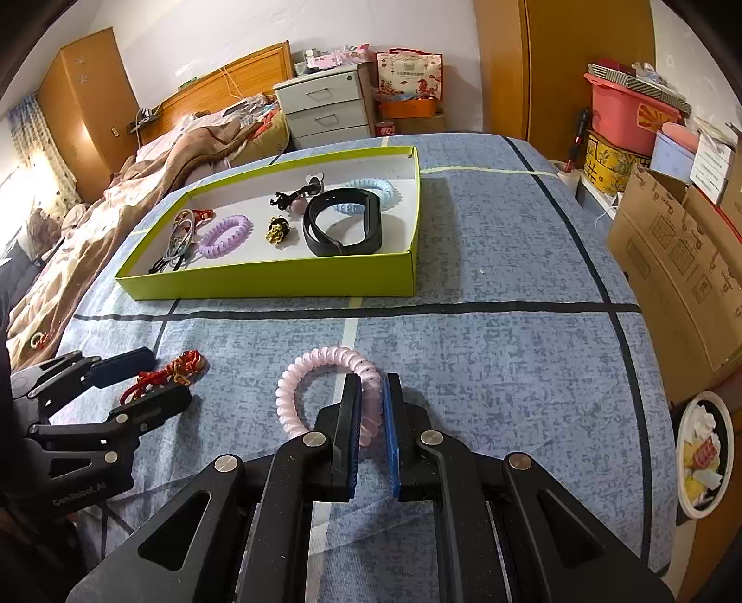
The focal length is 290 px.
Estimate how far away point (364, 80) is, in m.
1.001
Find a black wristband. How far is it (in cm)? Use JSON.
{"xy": [320, 243], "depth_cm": 16.9}
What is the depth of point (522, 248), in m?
0.163
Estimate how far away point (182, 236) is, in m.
0.246
